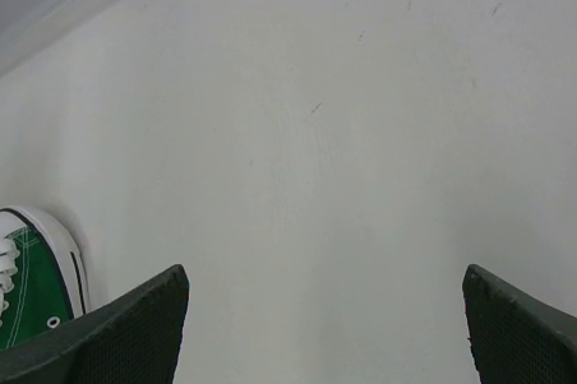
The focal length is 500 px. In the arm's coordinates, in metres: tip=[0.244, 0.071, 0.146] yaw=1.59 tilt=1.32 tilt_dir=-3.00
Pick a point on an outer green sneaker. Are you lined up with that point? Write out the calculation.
Outer green sneaker: pixel (29, 283)
Where the gripper would land if lowered straight down: (440, 344)
Error right in the picture ≈ -0.280 m
Error up in the picture ≈ 0.056 m
Picture right, in the arm's axes = (cos(yaw), sin(yaw)) = (cos(1.59), sin(1.59)) = (-0.019, 1.000)
Picture up, in the arm's axes = (-sin(yaw), cos(yaw)) = (-1.000, -0.019)
Move = error right × picture right + error up × picture up = -0.280 × (-0.019, 1.000) + 0.056 × (-1.000, -0.019) = (-0.051, -0.281) m
New position = tip + move = (0.244, 0.071) + (-0.051, -0.281) = (0.193, -0.210) m
Length of the move = √((-0.051)² + (-0.281)²) = 0.286 m
Lined up (within 0.02 m)? 0.286 ≥ 0.02, so no
